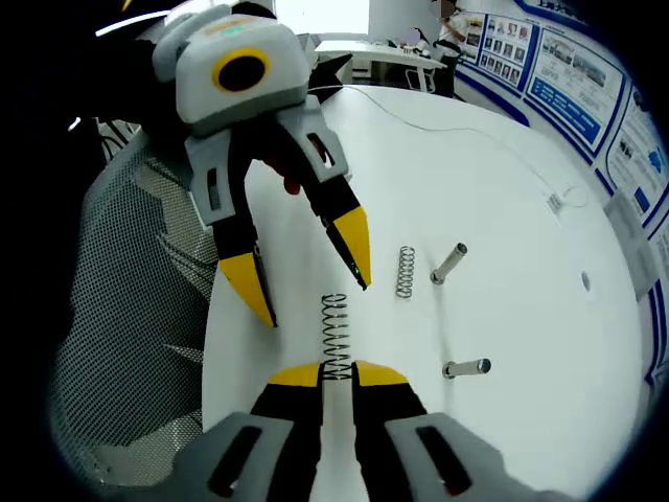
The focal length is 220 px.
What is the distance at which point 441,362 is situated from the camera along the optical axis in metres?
0.171

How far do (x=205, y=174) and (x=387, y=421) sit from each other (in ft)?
0.476

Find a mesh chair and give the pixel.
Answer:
(136,303)

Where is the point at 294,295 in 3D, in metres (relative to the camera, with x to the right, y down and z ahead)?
(-0.042, 0.037, 0.205)

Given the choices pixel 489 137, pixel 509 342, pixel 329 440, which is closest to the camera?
pixel 329 440

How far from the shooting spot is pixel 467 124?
0.424 m

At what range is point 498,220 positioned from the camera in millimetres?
258

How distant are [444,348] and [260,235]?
8.95 inches

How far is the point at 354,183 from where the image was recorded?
282 mm

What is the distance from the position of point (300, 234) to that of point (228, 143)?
143 mm

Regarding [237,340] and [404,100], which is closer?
[237,340]

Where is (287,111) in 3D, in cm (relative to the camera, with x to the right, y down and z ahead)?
(-3.1, -9.1, 11.3)

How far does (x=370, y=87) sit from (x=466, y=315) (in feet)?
2.223

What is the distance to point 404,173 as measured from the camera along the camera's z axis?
11.71 inches

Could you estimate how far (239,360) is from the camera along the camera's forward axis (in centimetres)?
17.2

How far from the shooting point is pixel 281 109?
0.111 metres

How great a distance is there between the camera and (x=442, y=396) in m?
0.154

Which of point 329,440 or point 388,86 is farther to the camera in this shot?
point 388,86
